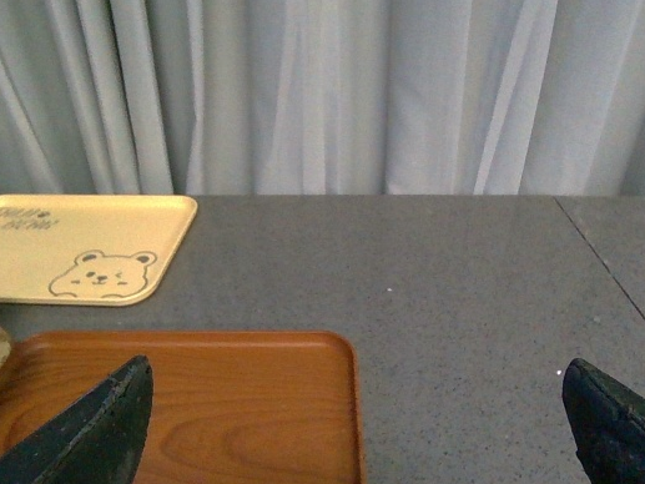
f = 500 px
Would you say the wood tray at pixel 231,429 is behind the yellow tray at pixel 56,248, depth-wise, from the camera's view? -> No
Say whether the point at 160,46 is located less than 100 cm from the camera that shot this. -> Yes
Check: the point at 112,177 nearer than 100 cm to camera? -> Yes
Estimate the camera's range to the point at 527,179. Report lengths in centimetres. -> It's roughly 68.1 cm from the lens.
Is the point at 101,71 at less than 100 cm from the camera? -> Yes
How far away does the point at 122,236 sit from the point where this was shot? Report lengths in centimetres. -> Around 61.1 cm.
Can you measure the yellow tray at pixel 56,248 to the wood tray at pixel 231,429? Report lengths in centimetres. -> 35.9 cm or so.
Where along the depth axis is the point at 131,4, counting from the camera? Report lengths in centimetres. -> Depth: 56.6 cm.
